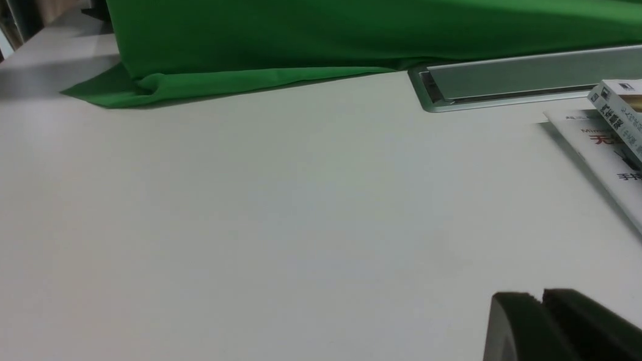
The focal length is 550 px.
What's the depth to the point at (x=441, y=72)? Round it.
Around 0.60 meters.
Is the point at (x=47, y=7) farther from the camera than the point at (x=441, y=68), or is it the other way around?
The point at (x=47, y=7).
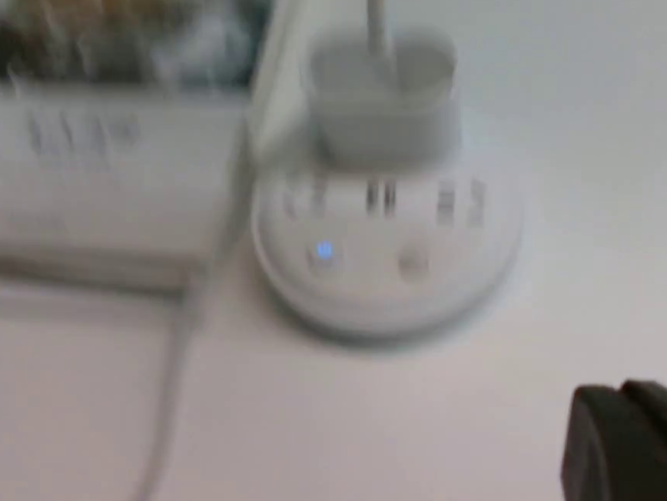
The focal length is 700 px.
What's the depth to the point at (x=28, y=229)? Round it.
Around 0.38 meters.
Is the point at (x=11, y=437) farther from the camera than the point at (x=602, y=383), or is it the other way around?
The point at (x=11, y=437).
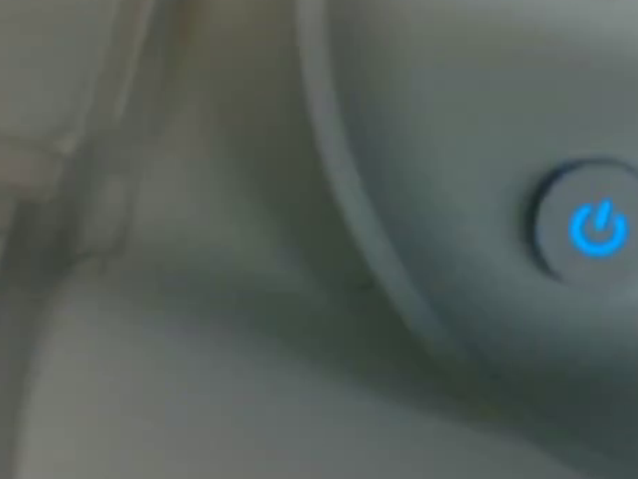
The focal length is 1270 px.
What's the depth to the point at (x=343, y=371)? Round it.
Around 0.19 meters.
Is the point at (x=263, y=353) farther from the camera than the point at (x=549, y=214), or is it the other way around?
The point at (x=263, y=353).
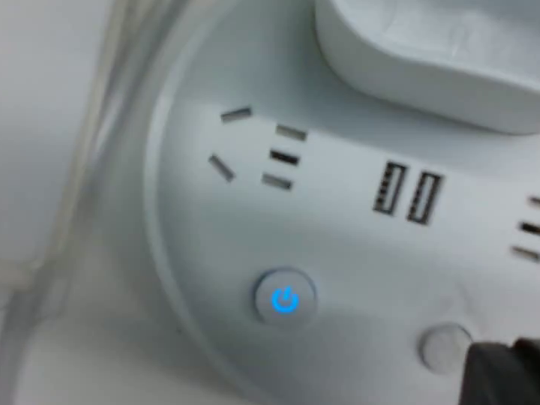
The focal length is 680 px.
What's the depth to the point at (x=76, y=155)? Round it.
Around 0.16 meters.
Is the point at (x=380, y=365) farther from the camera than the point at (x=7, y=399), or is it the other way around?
The point at (x=7, y=399).
